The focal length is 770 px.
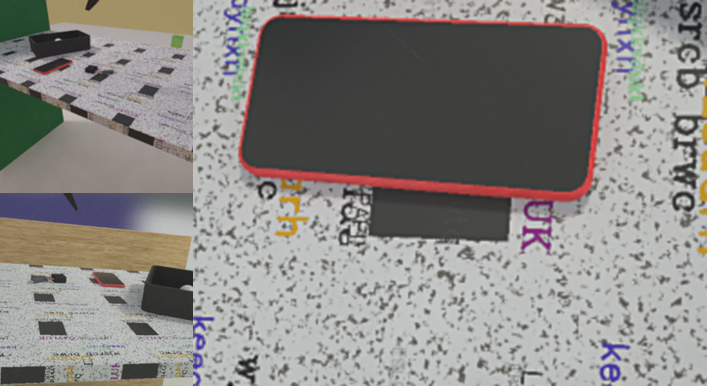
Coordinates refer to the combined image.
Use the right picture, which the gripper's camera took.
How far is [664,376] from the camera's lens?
28.2 centimetres

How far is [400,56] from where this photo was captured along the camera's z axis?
32.6 cm

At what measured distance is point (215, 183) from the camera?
0.334 m

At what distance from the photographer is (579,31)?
1.037 ft

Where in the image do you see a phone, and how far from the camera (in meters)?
(427, 103), 0.319 meters
